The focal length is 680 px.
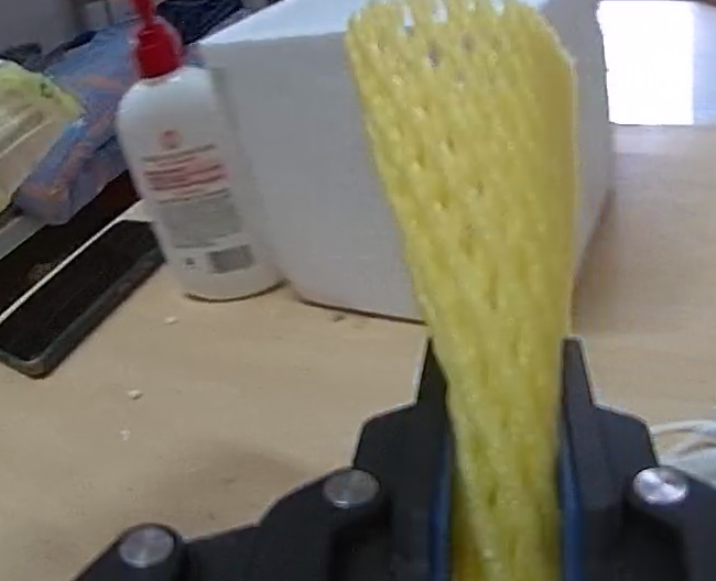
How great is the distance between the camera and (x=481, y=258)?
0.10 m

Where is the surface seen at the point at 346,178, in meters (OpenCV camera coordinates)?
(-0.006, -0.053, 0.323)

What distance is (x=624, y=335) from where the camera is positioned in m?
0.31

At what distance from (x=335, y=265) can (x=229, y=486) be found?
0.433 feet

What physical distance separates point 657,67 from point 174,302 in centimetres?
258.4

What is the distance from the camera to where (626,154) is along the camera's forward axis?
45.3cm

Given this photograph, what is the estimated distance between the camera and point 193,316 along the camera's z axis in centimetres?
41.9

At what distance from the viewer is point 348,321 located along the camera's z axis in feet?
1.25

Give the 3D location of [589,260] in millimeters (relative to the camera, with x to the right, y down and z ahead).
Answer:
(131, -16, 367)

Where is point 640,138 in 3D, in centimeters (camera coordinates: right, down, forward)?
(21.2, -11.3, 46.9)

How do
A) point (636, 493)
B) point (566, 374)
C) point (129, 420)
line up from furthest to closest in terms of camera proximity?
point (129, 420) → point (566, 374) → point (636, 493)

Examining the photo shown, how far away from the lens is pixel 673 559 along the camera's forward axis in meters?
0.07

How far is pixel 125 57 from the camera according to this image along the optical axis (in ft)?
4.85

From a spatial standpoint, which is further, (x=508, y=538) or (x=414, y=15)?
(x=414, y=15)

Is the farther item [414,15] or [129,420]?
[129,420]

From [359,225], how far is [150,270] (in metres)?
0.21

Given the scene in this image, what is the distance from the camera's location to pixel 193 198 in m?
0.38

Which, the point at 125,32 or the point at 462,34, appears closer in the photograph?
the point at 462,34

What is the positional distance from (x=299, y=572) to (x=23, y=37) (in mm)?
2701

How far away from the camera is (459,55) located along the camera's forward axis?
0.11 metres

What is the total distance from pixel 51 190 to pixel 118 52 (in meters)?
0.40

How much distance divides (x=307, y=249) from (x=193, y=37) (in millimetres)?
1660

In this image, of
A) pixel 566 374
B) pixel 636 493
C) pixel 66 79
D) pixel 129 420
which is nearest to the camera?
pixel 636 493
